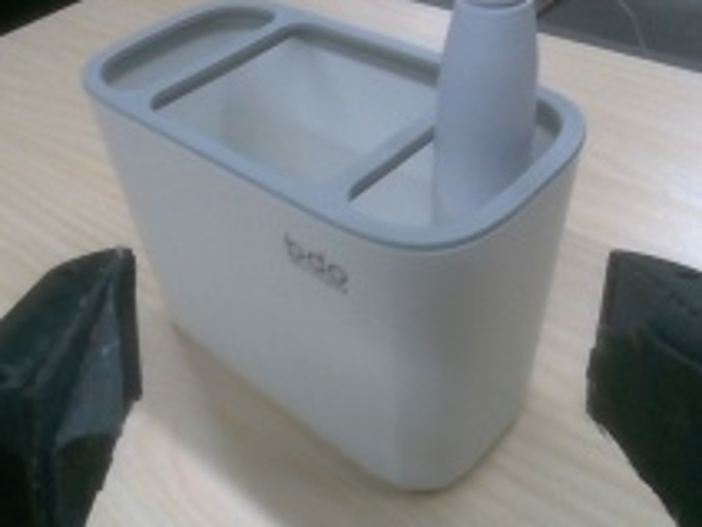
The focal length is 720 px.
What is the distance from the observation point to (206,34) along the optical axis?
255 millimetres

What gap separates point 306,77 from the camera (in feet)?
0.85

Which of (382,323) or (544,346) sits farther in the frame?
(544,346)

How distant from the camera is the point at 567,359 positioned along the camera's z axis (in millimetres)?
277

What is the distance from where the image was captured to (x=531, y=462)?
9.67 inches

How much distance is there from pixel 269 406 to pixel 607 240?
0.543 ft

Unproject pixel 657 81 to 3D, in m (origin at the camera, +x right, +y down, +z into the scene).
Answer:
(0.174, -0.104, 0.421)

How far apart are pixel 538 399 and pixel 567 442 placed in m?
0.02

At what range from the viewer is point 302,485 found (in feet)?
0.79

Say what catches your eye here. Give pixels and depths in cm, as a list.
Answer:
- stick [491, 31]: 15.7 cm

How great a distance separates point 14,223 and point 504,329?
261 mm

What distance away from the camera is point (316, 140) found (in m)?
0.28

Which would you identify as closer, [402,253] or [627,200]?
[402,253]

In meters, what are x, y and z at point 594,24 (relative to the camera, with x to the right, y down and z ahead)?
(0.612, -0.604, 1.847)

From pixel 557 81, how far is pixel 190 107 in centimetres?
26.8

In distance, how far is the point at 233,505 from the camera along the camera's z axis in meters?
0.24

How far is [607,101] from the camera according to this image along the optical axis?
0.41 m

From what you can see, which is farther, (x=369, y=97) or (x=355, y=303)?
(x=369, y=97)
